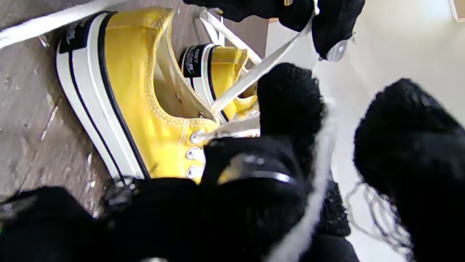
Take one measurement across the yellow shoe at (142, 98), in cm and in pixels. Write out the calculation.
Actual size ≈ 7.0 cm
Endpoints: (81, 123), (185, 82)
Size in the image = √((185 - 81)² + (123 - 82)²) = 112 px
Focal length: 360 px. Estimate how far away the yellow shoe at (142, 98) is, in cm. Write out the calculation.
Distance from the camera = focal length × actual size / size in the image = 360 × 7.0 / 112 = 22.5 cm
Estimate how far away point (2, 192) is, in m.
0.16
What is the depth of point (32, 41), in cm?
18.8
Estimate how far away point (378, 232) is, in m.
0.53
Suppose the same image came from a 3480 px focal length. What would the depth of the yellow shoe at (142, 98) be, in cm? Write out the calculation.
Distance from the camera = focal length × actual size / size in the image = 3480 × 7.0 / 112 = 217.5 cm
